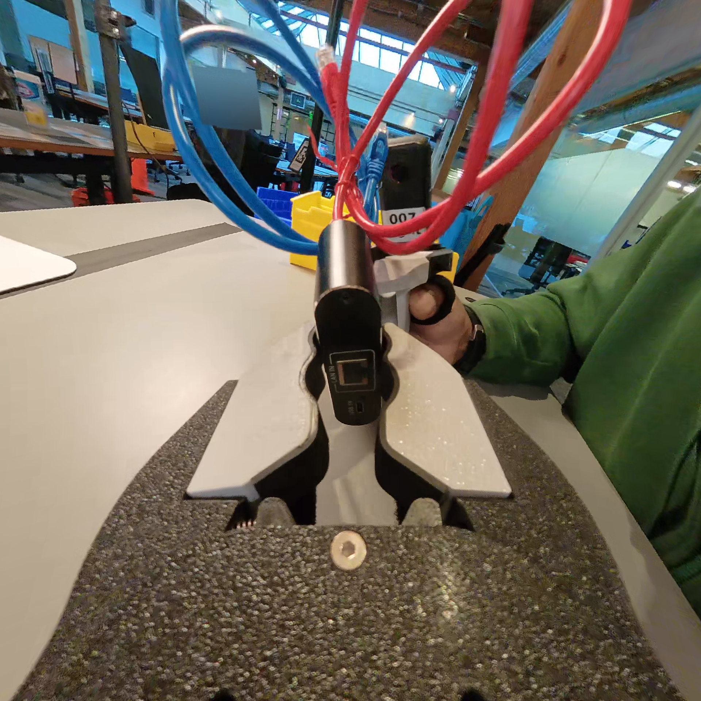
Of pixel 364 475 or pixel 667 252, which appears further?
pixel 667 252

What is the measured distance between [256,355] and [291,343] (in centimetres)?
18.7

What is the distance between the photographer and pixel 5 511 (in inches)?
5.41

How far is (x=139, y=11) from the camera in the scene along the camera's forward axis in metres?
4.86

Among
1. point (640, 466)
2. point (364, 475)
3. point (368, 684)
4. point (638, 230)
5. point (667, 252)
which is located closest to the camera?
point (368, 684)

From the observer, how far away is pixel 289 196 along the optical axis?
86.0 centimetres

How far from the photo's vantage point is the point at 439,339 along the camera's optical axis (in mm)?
267

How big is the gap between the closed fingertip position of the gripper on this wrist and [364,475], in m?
0.12

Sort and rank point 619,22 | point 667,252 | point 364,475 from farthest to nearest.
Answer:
point 667,252, point 364,475, point 619,22

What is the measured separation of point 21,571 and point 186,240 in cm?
46.2

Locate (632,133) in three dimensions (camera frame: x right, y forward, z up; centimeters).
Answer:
(310.3, 323.2, 238.9)

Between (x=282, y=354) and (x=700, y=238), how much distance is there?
0.37 metres

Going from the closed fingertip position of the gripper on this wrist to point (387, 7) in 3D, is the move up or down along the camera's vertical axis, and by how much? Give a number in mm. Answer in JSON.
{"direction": "up", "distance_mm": 5220}

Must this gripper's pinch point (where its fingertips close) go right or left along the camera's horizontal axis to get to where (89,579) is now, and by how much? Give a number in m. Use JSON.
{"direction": "left", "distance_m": 0.043}

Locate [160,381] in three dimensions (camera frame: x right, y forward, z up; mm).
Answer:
(-146, 226, -24)

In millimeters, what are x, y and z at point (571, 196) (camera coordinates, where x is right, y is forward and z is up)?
(2544, 3389, 1774)

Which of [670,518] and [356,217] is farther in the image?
[670,518]

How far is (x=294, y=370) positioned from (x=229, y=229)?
1.946 ft

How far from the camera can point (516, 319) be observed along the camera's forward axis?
1.150 ft

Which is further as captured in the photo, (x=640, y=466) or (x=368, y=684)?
(x=640, y=466)

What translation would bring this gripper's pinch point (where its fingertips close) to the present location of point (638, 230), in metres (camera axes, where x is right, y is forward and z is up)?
(2.806, 2.722, 1.159)

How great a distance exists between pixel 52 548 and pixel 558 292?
513mm

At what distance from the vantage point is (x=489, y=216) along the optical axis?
5.207 feet

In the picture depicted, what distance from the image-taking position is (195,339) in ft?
0.91

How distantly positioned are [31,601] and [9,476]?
67 mm

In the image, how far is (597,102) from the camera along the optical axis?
3401 mm

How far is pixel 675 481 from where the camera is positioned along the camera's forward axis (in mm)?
221
